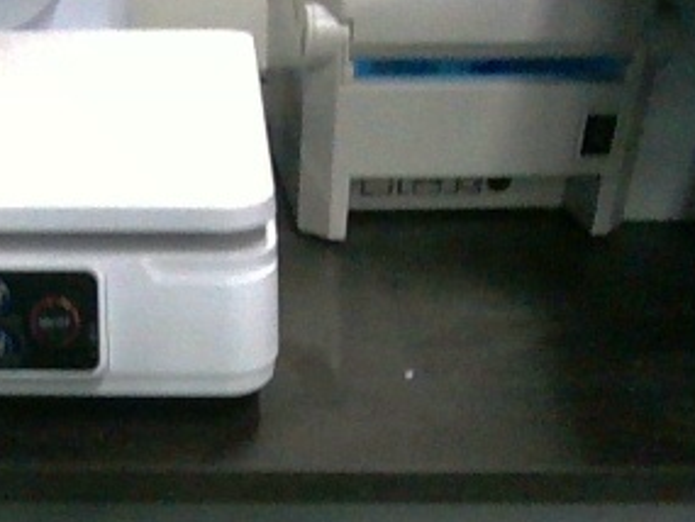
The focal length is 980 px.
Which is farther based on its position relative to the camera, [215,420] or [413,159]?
[413,159]

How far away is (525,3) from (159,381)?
0.26m

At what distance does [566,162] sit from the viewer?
52.9 cm

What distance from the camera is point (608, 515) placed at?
36.4cm

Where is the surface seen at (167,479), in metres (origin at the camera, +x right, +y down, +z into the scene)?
(-0.062, 0.076, 0.333)

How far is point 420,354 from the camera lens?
425mm

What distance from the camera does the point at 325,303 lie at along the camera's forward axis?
0.47m

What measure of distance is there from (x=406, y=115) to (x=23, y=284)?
24.1 centimetres

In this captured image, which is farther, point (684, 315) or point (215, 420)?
point (684, 315)

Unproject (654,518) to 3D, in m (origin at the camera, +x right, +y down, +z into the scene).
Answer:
(0.109, 0.093, 0.366)

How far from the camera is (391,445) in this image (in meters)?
0.36

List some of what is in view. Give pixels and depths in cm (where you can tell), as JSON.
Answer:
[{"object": "white-and-blue printer", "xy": [469, 47], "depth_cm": 49.6}, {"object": "scale", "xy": [79, 140]}]

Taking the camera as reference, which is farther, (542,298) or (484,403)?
(542,298)

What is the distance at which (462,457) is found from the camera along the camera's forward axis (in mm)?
357

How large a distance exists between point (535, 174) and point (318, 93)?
120 mm

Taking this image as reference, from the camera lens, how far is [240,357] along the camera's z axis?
1.137 feet

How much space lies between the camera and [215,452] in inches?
13.59

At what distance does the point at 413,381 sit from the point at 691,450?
10.3cm
